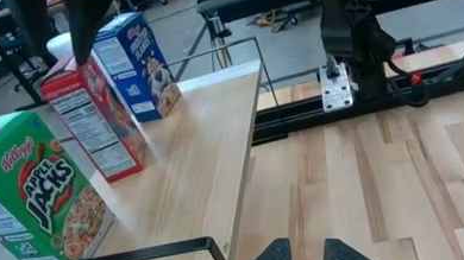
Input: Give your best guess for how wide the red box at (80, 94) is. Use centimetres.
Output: 5.9
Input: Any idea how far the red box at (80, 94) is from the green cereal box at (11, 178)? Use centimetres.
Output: 12.3
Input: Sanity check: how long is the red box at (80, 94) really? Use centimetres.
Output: 13.0
